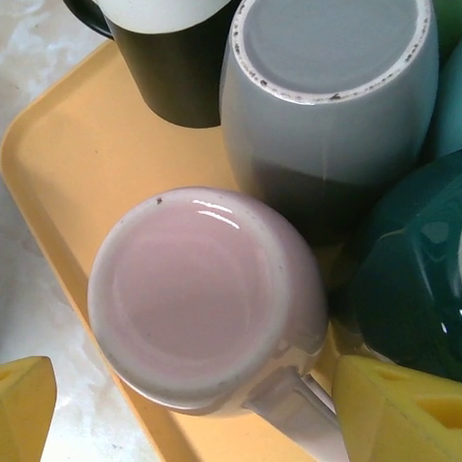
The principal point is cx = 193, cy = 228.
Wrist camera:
<question>Vector, fingertips to the pale pink mug, camera axes x right, y down, z forward, mm.</question>
<answer>(1, -19, 1)</answer>
